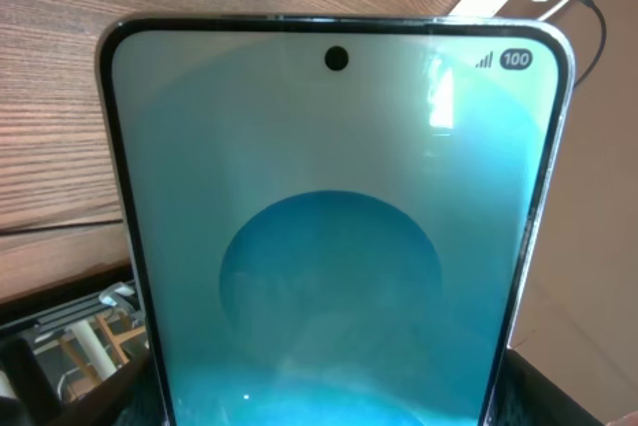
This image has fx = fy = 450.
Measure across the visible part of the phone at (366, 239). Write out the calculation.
Real size ≈ 7.0 cm
Opposite edges: (130, 239), (534, 239)
Apparent size = 534 - 130 = 404 px
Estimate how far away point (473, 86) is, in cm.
6.6
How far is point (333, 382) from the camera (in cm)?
8.9
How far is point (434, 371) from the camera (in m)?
0.087
